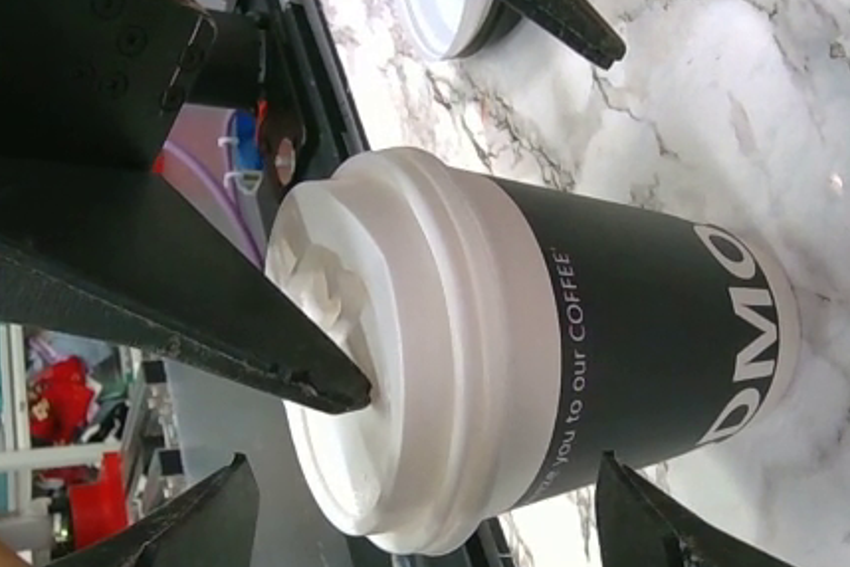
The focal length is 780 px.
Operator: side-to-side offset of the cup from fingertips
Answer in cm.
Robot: right: 2.2
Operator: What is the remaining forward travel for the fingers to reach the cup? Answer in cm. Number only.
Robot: 2.2
